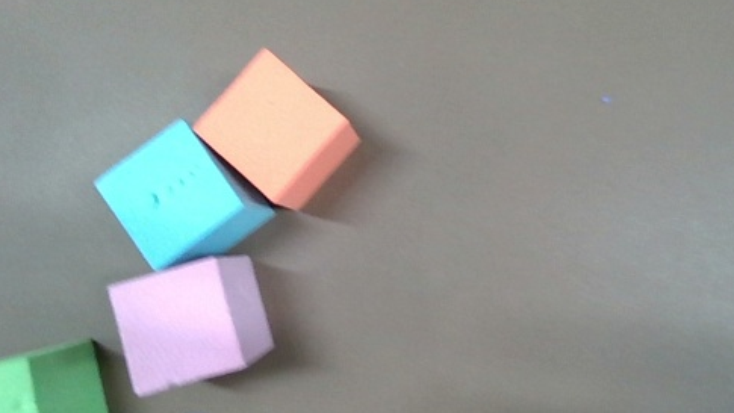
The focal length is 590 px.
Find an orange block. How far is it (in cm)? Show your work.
Pixel: (271, 124)
Opposite edges: (241, 173), (314, 91)
Apparent span = √((314 - 241)² + (173 - 91)²) = 110 px
Actual span ≈ 5.8 cm
Depth = focal length × actual span / apparent span = 590 × 5.8 / 110 = 31.1 cm
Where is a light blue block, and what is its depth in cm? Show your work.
Pixel: (170, 192)
Opposite edges: (131, 237), (224, 169)
Apparent span = √((224 - 131)² + (237 - 169)²) = 115 px
Actual span ≈ 6.1 cm
Depth = focal length × actual span / apparent span = 590 × 6.1 / 115 = 31.3 cm
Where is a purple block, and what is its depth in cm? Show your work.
Pixel: (191, 319)
Opposite edges: (122, 341), (262, 303)
Apparent span = √((262 - 122)² + (341 - 303)²) = 145 px
Actual span ≈ 7.8 cm
Depth = focal length × actual span / apparent span = 590 × 7.8 / 145 = 31.7 cm
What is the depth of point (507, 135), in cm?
37.0
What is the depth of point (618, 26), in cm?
37.2
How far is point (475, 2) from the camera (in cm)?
37.4
